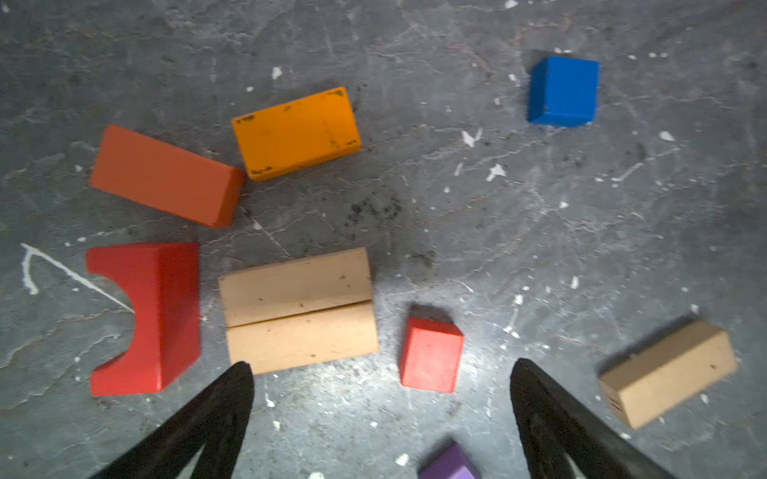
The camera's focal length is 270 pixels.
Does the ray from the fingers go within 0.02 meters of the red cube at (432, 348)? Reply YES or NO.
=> NO
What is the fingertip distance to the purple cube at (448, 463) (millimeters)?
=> 104 millimeters
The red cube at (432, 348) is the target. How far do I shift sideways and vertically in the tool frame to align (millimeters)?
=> right: 28 millimeters, then down: 31 millimeters
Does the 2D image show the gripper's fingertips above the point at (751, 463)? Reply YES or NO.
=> YES
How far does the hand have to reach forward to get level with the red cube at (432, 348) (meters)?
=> 0.039 meters
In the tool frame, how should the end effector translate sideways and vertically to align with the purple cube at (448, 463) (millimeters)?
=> right: 39 millimeters, then down: 94 millimeters
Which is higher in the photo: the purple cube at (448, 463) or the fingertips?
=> the fingertips
